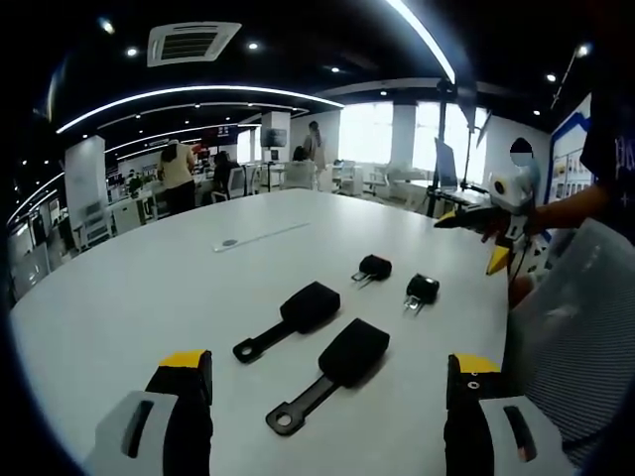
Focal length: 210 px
- What depth does the camera see the spot at (x=304, y=200) at, in cm?
= 88.9
- quick q: the spot at (x=337, y=147) under 200 centimeters from the cam? True or false?
= false
- Depth reading at the spot at (x=301, y=291), in cm?
= 27.9
- How far does the camera sit from the spot at (x=224, y=302), in cm?
= 28.8
- Is the spot at (x=317, y=352) less than 50 centimeters out from the lens? True or false?
= true
- Check whether the spot at (x=213, y=215) lies at a greater depth than the spot at (x=344, y=174). True or false?
= false
- Now find how far the spot at (x=304, y=200) is from the spot at (x=224, y=302). [cm]
= 67.8
